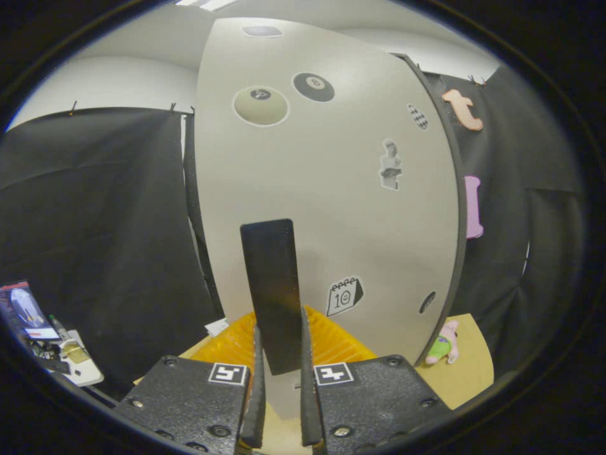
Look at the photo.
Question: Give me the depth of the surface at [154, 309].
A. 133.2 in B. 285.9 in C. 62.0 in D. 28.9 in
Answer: D

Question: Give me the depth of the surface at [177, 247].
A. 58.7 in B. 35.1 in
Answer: B

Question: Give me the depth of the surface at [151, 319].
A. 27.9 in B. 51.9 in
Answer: A

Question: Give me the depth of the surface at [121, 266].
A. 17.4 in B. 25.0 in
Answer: B

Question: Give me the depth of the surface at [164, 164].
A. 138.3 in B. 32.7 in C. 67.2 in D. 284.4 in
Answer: B

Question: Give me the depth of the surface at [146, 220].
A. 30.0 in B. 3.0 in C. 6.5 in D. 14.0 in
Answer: A

